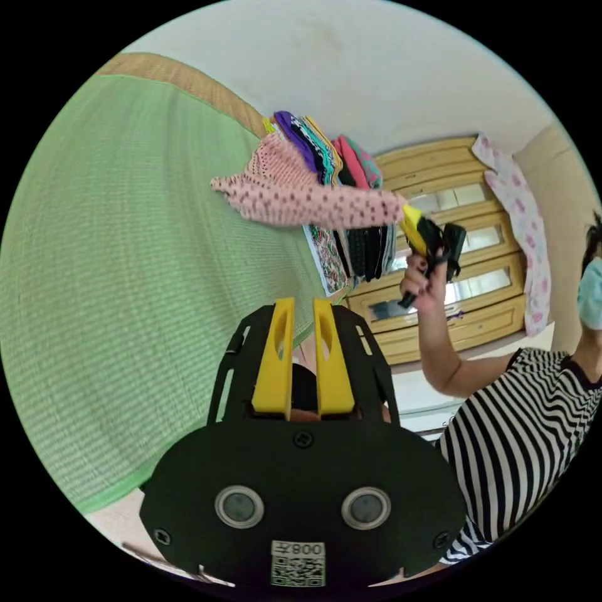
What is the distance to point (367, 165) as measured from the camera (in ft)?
2.54

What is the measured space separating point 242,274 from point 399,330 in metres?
1.52

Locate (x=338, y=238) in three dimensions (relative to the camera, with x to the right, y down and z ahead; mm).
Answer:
(191, -370, 903)

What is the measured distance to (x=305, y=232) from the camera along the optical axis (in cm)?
57.2

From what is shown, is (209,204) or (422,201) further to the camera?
(422,201)

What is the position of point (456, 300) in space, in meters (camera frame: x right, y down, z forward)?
(1.408, -0.066, 1.262)

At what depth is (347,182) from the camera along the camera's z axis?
828mm

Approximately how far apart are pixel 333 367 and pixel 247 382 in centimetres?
3.8

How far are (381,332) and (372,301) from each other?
0.30m

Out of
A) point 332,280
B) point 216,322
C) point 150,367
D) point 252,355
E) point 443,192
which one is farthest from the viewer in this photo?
point 443,192

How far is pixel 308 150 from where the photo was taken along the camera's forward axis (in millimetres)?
544

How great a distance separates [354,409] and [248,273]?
0.28m

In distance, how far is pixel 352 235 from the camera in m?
0.86

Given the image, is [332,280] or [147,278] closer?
[147,278]

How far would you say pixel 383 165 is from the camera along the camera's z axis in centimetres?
108.3

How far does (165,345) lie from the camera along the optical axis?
152mm

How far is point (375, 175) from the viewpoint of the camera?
0.79 metres

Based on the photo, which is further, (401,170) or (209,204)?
(401,170)

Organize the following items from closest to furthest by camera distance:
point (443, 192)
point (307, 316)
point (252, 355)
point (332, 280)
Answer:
point (252, 355) → point (307, 316) → point (332, 280) → point (443, 192)

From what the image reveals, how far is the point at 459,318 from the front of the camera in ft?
4.21

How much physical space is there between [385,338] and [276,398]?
5.396ft

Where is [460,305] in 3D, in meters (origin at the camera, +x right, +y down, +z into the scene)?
(1.465, -0.015, 1.263)

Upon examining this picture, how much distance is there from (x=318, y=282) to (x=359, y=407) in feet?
1.69
